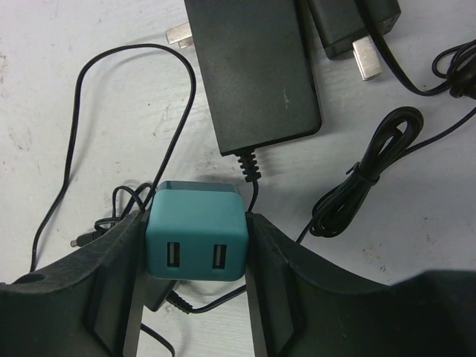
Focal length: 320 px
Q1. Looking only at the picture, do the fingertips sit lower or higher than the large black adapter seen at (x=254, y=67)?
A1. The fingertips are lower in the picture.

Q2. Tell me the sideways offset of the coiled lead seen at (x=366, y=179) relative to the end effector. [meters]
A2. Probably 0.069 meters to the right.

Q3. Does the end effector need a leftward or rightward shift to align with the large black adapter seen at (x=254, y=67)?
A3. Right, I think.

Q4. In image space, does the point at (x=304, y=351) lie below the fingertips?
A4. Yes.

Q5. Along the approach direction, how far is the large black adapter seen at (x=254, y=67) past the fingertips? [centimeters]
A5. Close to 3.5 centimeters.

